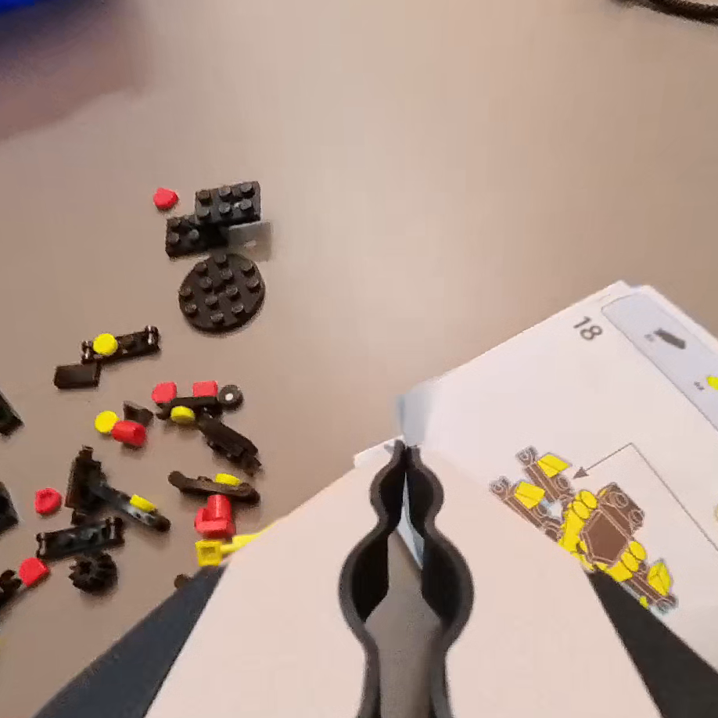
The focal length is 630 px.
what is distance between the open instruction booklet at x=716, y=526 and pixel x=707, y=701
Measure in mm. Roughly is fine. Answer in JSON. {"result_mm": 101}
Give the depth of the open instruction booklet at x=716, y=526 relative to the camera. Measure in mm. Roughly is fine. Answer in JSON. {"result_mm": 150}
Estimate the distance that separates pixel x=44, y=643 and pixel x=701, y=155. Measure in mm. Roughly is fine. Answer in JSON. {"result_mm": 276}
